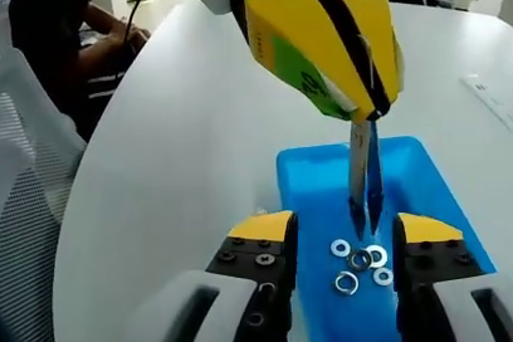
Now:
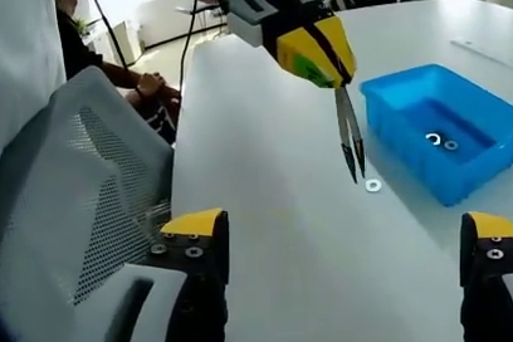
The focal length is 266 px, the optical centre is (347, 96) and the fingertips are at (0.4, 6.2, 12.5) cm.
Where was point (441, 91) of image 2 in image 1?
[410, 176]
